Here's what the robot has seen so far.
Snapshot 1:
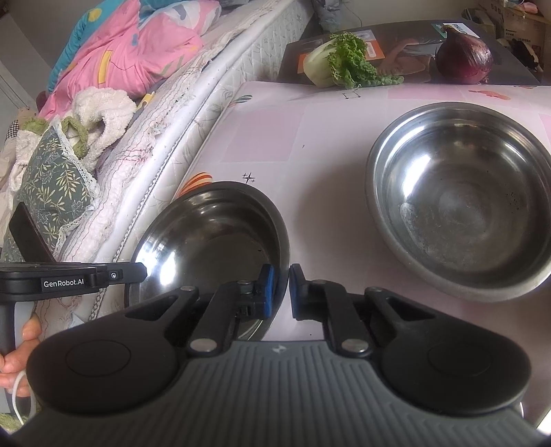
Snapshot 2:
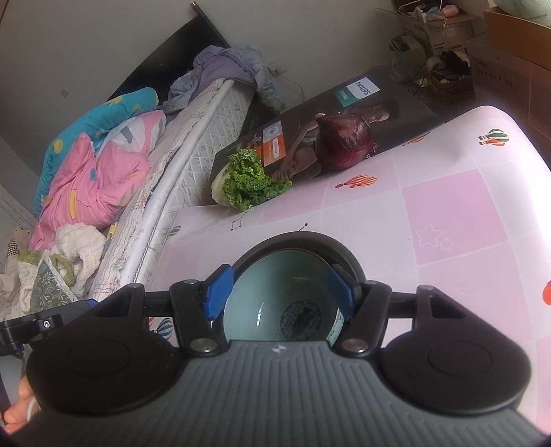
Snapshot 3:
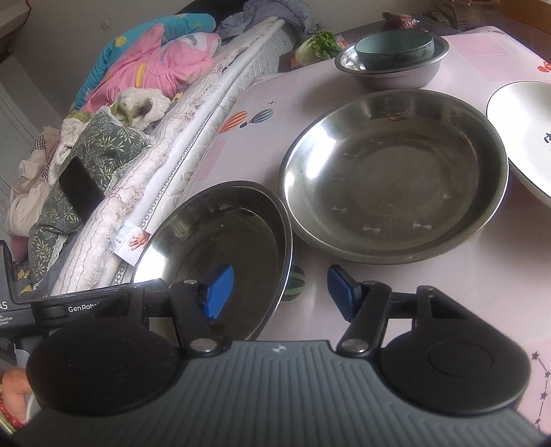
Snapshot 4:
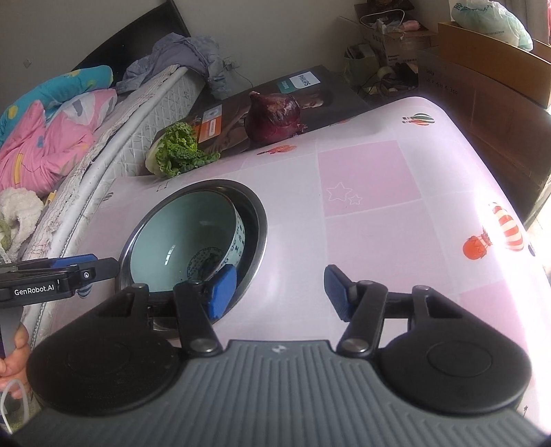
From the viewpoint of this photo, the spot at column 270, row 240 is 0.250 meters away.
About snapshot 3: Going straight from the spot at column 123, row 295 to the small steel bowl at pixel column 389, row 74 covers 0.313 meters.
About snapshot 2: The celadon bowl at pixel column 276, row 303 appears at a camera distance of 0.254 meters.
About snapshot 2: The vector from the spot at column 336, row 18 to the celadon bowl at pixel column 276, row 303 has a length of 1.563 meters.
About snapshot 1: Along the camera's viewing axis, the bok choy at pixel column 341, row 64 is 0.345 meters out.
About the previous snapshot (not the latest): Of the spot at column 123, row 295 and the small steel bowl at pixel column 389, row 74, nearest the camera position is the spot at column 123, row 295.
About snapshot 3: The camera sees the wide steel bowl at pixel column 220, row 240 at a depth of 0.264 meters.
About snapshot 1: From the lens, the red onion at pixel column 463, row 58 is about 0.253 meters away.
